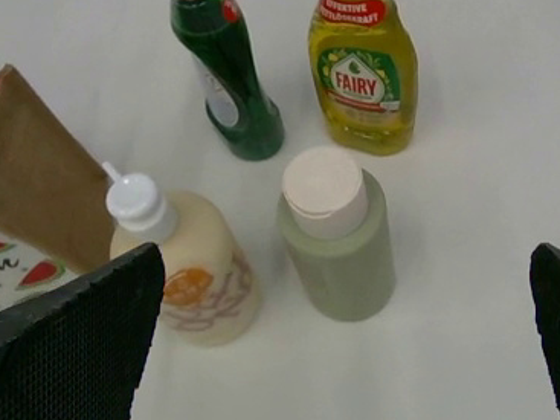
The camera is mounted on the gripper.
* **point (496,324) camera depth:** 43.3 centimetres
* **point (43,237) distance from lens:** 42.4 centimetres
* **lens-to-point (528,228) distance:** 46.4 centimetres
